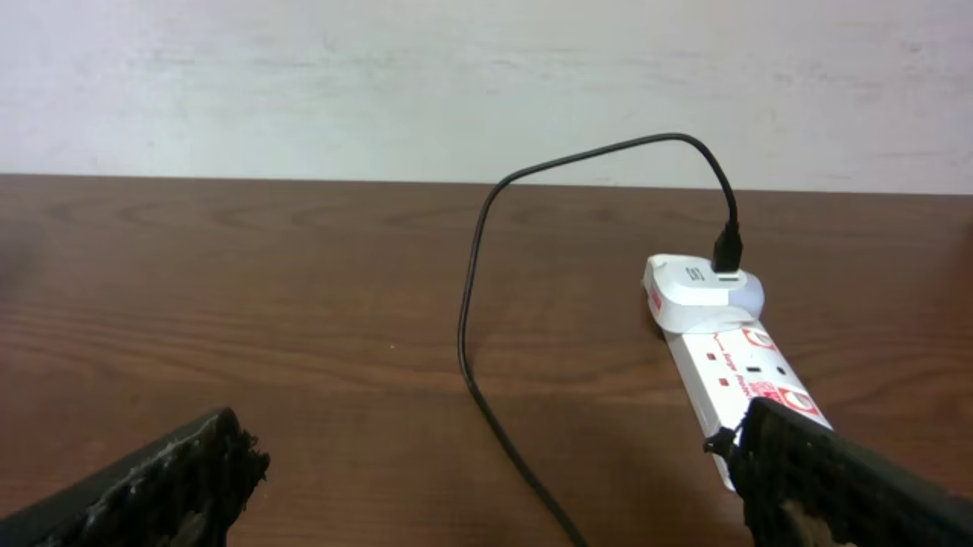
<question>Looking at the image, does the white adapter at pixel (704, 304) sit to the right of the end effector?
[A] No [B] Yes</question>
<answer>B</answer>
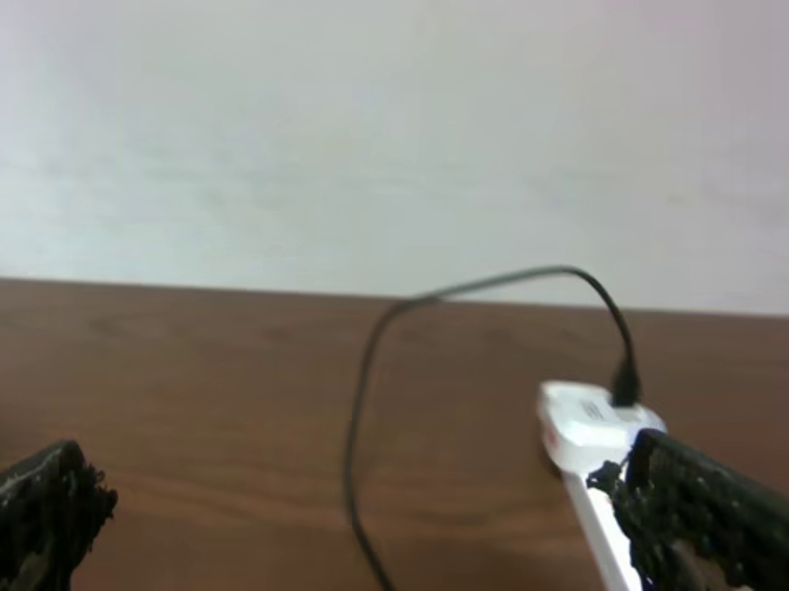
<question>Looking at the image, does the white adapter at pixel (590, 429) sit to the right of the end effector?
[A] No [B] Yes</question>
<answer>B</answer>
